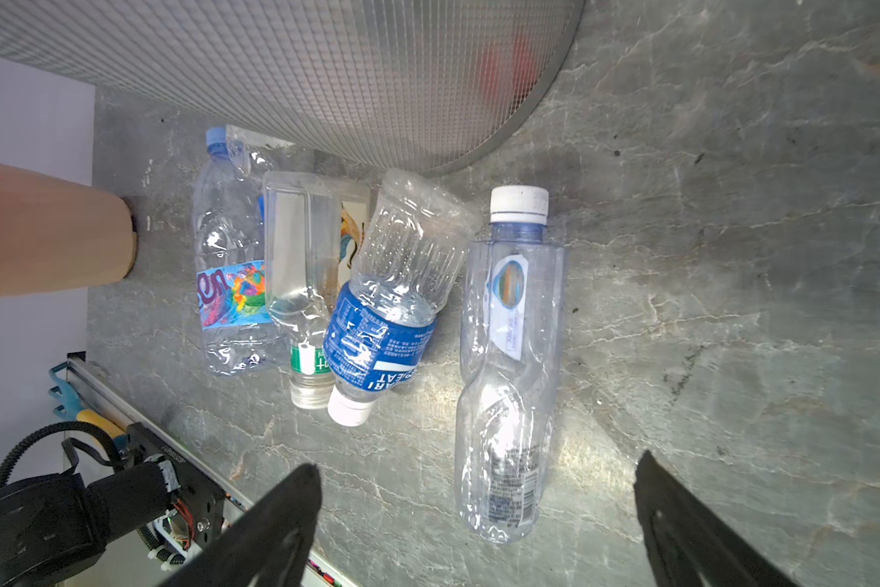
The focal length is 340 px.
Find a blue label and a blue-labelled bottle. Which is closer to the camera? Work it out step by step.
Blue label: at (372, 349), depth ~ 20.1 cm
Blue-labelled bottle: at (517, 265), depth ~ 17.5 cm
Comparison: 17.5 < 20.1
Closer to the camera: blue-labelled bottle
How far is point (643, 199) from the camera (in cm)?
19.1
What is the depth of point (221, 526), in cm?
38.0
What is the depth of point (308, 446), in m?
0.314
